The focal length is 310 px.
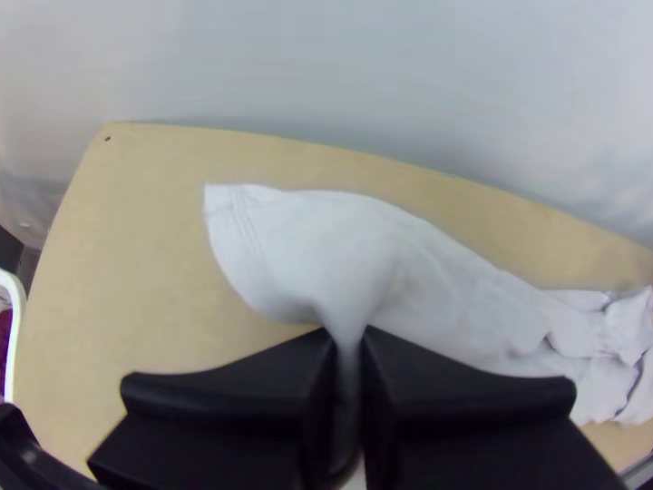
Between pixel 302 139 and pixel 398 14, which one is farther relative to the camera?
pixel 302 139

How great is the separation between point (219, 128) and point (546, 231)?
0.438 m

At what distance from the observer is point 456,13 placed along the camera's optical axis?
19.9 centimetres

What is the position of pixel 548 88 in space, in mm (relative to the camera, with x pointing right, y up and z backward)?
(234, 171, -243)

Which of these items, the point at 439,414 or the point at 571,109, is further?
the point at 571,109

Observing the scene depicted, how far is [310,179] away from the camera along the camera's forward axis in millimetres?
317

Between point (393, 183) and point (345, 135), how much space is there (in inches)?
3.17

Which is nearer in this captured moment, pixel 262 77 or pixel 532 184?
pixel 262 77

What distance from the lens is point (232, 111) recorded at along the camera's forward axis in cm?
32.0

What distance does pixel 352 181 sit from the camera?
12.71 inches

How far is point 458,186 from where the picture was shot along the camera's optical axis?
346 mm

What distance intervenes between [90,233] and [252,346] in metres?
0.208

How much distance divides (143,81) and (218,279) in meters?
0.240

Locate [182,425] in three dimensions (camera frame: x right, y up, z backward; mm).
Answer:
(-24, -29, -42)

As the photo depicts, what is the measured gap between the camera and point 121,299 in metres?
0.238

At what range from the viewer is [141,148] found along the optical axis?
306 millimetres

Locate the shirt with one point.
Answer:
[467,300]

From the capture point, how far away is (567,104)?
0.252 m
